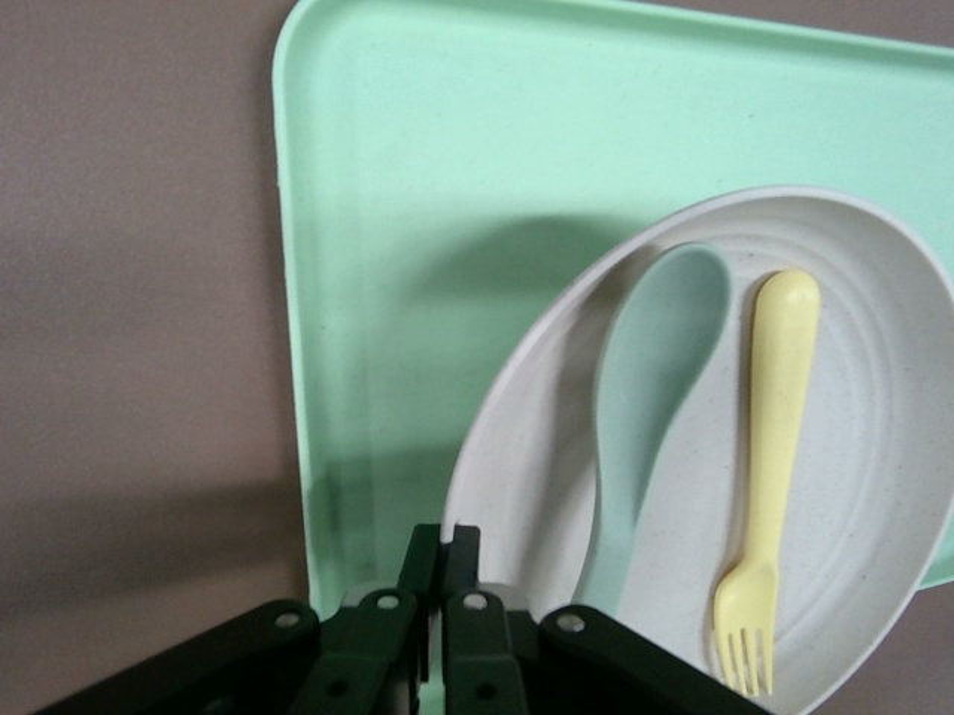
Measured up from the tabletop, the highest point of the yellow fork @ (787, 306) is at 6.1 centimetres.
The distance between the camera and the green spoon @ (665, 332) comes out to 15.9 centimetres.
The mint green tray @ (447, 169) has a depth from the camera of 19.0 centimetres.
